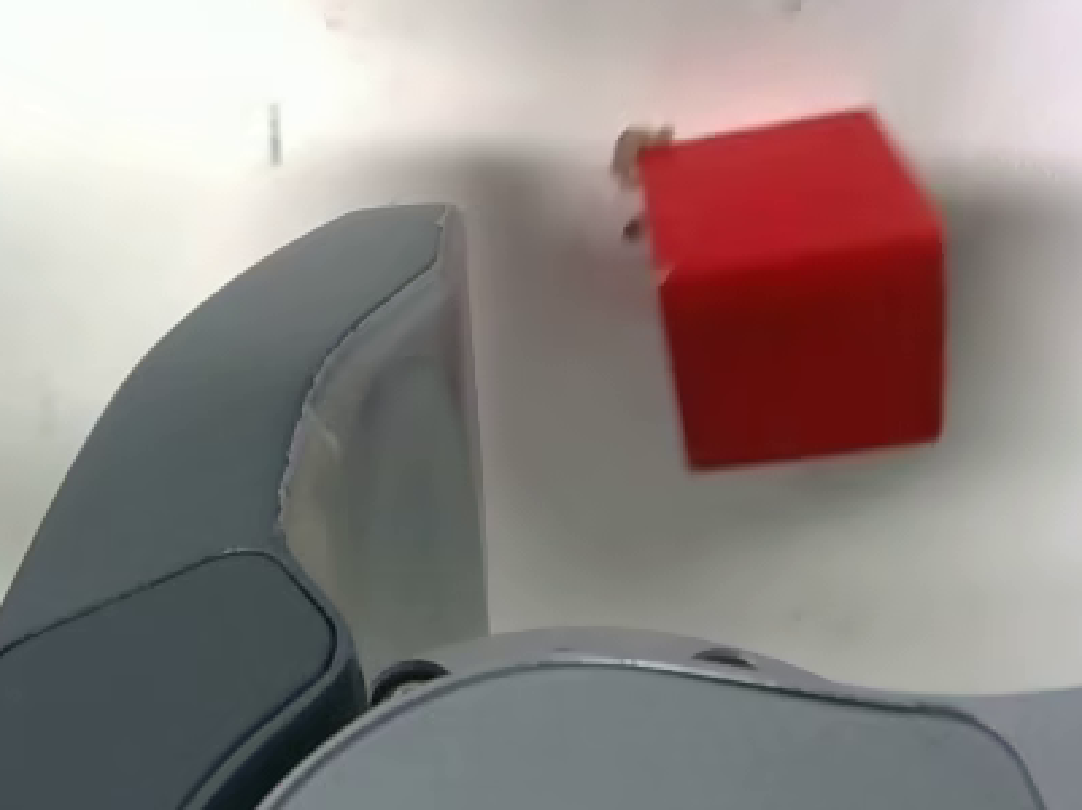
Quick one: is the solid red cube @ x=794, y=233 under 5cm wide? Answer yes or no. -> Yes.
